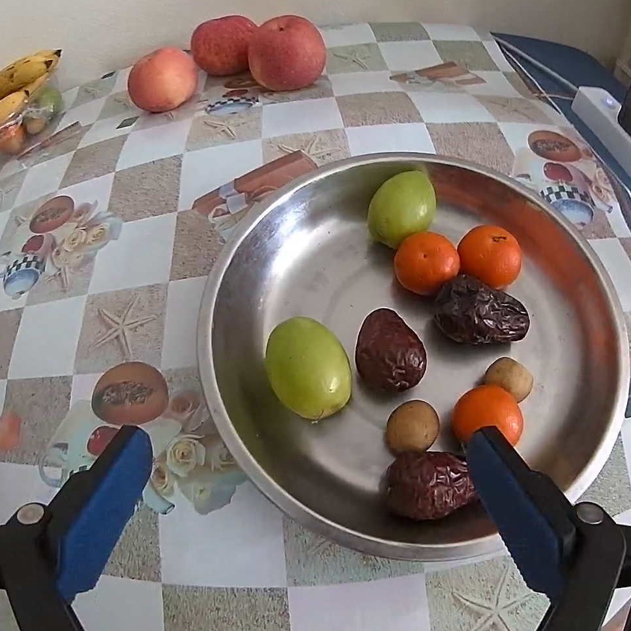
Input: Suppose the green fruit seen at <306, 360> is dragged straight away from the white power strip. Which way does it move in the camera's view, right or left?
Output: left
Input: To touch the green fruit seen at <306, 360> and then the white power strip, should the gripper travel to the left or right?
Output: right
Input: If the photo were a map with north at the top, would the green fruit seen at <306, 360> be south of the white power strip?
Output: yes
